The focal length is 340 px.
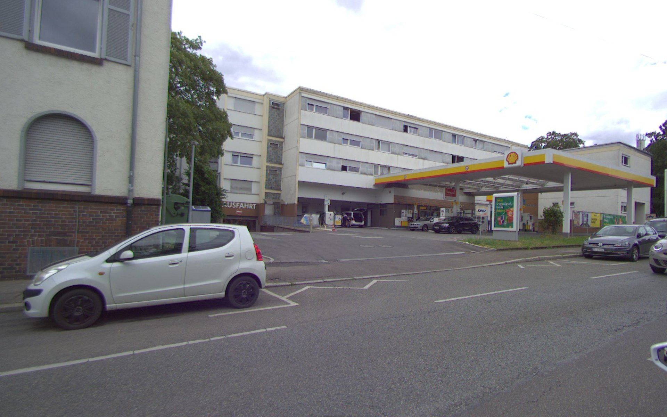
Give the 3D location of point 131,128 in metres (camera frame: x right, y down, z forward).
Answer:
(-5.10, -1.98, 8.52)

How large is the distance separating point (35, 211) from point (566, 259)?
54.2 ft

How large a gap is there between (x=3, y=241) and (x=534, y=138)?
222 feet

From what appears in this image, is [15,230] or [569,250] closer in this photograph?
[15,230]

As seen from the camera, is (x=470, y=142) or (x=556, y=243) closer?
(x=556, y=243)

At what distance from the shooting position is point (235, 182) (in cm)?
3468

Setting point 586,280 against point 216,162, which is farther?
point 216,162

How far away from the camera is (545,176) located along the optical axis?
1186 inches

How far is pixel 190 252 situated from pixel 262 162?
100.0 feet

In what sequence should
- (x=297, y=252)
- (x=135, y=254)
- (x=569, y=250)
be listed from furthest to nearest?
(x=569, y=250) → (x=297, y=252) → (x=135, y=254)

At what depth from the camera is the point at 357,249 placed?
13.4 m

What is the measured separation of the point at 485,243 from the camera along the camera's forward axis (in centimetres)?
1638

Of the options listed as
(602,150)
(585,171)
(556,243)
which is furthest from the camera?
(602,150)

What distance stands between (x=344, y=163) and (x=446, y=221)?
17.0 m

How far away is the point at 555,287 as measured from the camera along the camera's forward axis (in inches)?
294

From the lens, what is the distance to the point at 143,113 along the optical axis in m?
8.72

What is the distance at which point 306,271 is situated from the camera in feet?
30.7

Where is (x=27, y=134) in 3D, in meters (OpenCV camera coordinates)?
(-6.94, -1.65, 7.69)

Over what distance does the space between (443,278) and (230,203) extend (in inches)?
1139

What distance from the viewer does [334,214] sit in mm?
33947

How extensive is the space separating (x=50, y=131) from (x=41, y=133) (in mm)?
155

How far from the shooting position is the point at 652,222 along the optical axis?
18444 mm

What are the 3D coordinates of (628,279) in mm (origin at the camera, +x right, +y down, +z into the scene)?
(7233, 1638, 8455)
